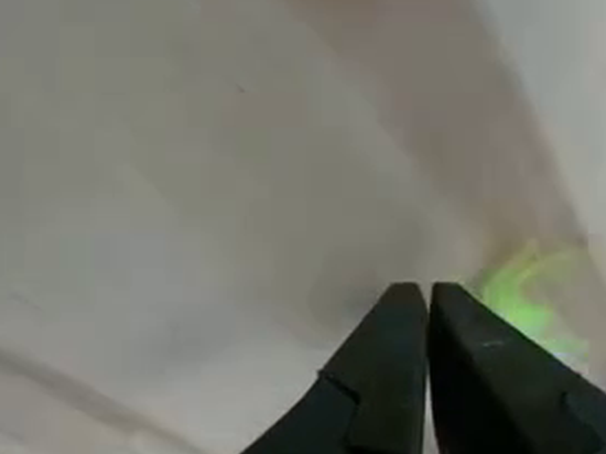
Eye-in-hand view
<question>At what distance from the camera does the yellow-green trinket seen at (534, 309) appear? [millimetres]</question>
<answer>129 mm</answer>
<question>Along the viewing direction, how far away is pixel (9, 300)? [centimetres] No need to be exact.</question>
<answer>9 cm</answer>
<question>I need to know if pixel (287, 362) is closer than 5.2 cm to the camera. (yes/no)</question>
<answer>no</answer>
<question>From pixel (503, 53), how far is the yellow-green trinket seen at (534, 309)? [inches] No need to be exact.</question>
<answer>2 in</answer>
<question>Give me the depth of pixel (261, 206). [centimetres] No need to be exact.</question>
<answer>9 cm</answer>
